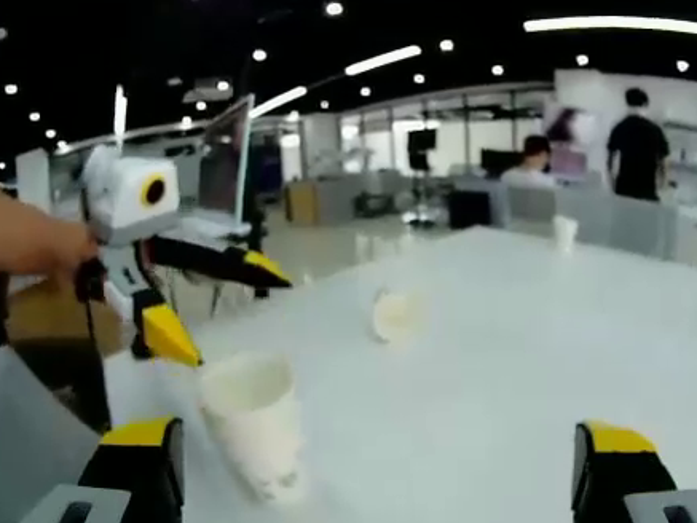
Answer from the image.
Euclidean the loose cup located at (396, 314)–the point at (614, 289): 48.3 centimetres
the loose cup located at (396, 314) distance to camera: 47.9 centimetres
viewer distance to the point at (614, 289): 53.7 centimetres
